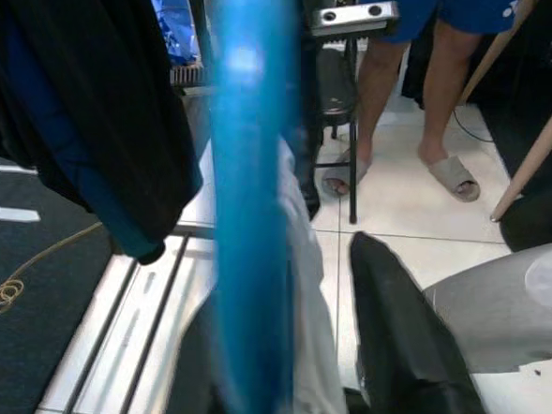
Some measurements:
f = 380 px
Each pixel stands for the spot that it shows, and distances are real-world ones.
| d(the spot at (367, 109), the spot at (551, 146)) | 470 mm |
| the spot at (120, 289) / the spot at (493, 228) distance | 991 mm |
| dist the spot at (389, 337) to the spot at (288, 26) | 60 mm |
